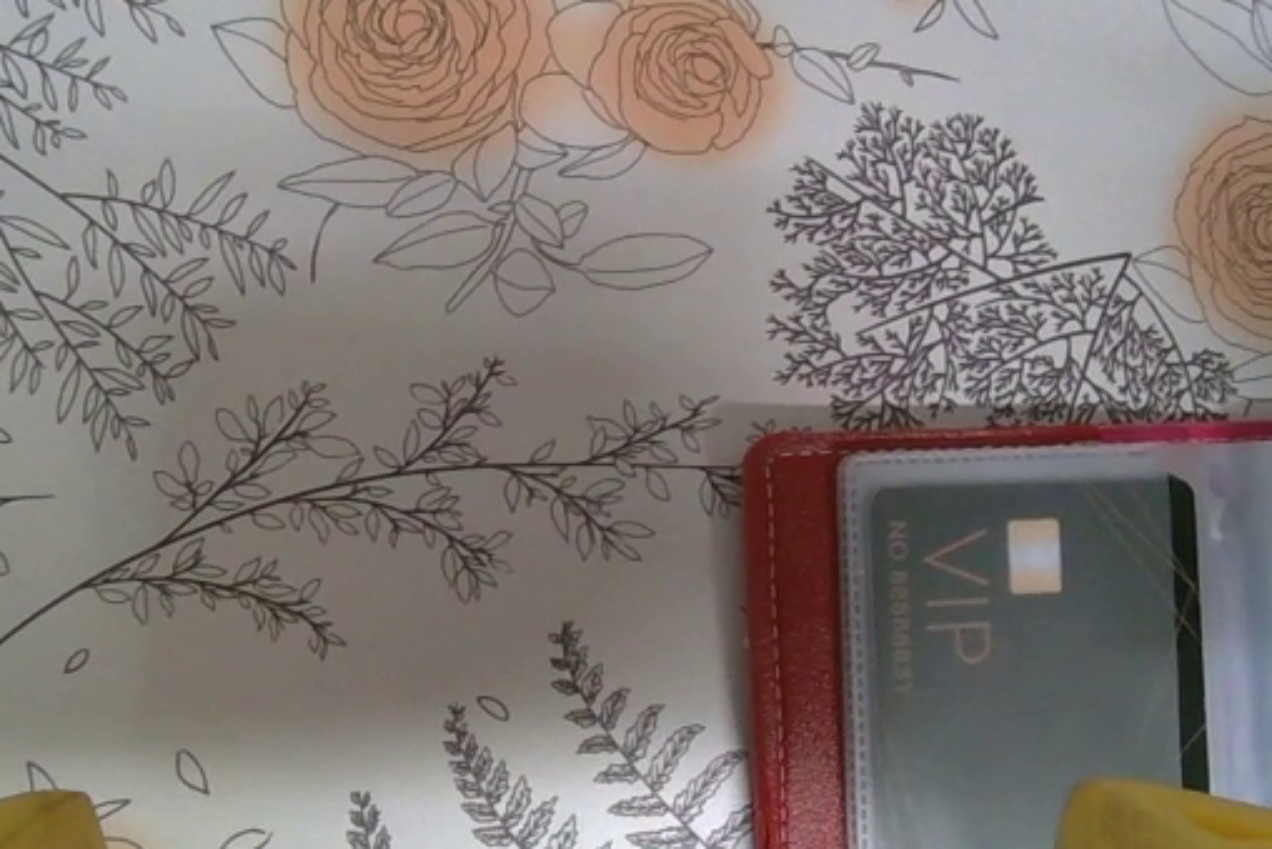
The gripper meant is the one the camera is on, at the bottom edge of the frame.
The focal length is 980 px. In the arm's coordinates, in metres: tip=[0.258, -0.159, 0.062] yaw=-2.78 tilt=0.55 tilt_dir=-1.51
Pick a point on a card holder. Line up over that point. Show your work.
Card holder: pixel (1225, 489)
Going straight down, the gripper lands at: (527, 732)
Error right in the picture ≈ 0.111 m
Error up in the picture ≈ 0.034 m
Picture right, in the arm's axes = (cos(yaw), sin(yaw)) = (cos(-2.78), sin(-2.78)) = (-0.935, -0.354)
Picture up, in the arm's axes = (-sin(yaw), cos(yaw)) = (0.354, -0.935)
Move = error right × picture right + error up × picture up = 0.111 × (-0.935, -0.354) + 0.034 × (0.354, -0.935) = (-0.092, -0.071) m
Target = tip + move = (0.258, -0.159) + (-0.092, -0.071) = (0.166, -0.230) m
Length of the move = √((-0.092)² + (-0.071)²) = 0.116 m
Lined up before moving (within 0.02 m)? 0.116 ≥ 0.02, so no
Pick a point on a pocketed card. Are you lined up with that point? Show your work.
Pocketed card: pixel (1025, 614)
Going straight down, the gripper lands at: (527, 732)
Error right in the picture ≈ 0.073 m
Error up in the picture ≈ 0.015 m
Picture right, in the arm's axes = (cos(yaw), sin(yaw)) = (cos(-2.78), sin(-2.78)) = (-0.935, -0.354)
Picture up, in the arm's axes = (-sin(yaw), cos(yaw)) = (0.354, -0.935)
Move = error right × picture right + error up × picture up = 0.073 × (-0.935, -0.354) + 0.015 × (0.354, -0.935) = (-0.063, -0.040) m
Target = tip + move = (0.258, -0.159) + (-0.063, -0.040) = (0.195, -0.199) m
Length of the move = √((-0.063)² + (-0.040)²) = 0.075 m
Lined up (within 0.02 m)? 0.075 ≥ 0.02, so no
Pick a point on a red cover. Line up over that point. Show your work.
Red cover: pixel (792, 469)
Going straight down, the gripper lands at: (527, 732)
Error right in the picture ≈ 0.039 m
Error up in the picture ≈ 0.038 m
Picture right, in the arm's axes = (cos(yaw), sin(yaw)) = (cos(-2.78), sin(-2.78)) = (-0.935, -0.354)
Picture up, in the arm's axes = (-sin(yaw), cos(yaw)) = (0.354, -0.935)
Move = error right × picture right + error up × picture up = 0.039 × (-0.935, -0.354) + 0.038 × (0.354, -0.935) = (-0.023, -0.049) m
Target = tip + move = (0.258, -0.159) + (-0.023, -0.049) = (0.235, -0.208) m
Length of the move = √((-0.023)² + (-0.049)²) = 0.054 m
Lined up before moving (within 0.02 m)? 0.054 ≥ 0.02, so no
